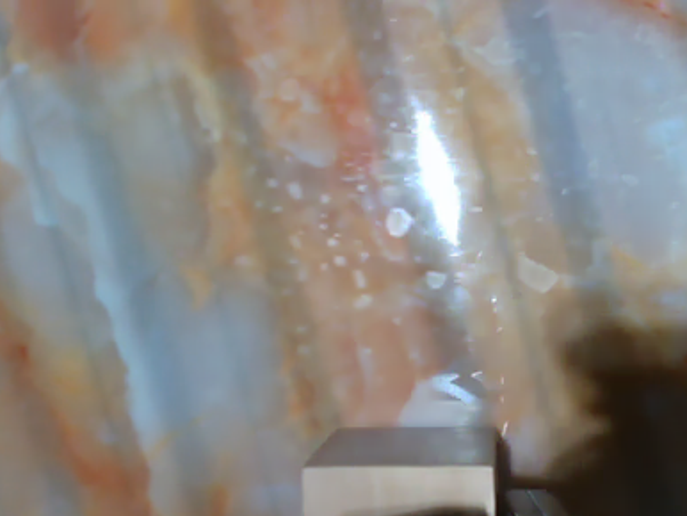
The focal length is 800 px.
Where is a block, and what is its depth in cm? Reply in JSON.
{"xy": [396, 479], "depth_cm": 19.0}
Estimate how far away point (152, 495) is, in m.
0.26
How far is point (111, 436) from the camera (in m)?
0.26
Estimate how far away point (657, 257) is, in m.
0.23
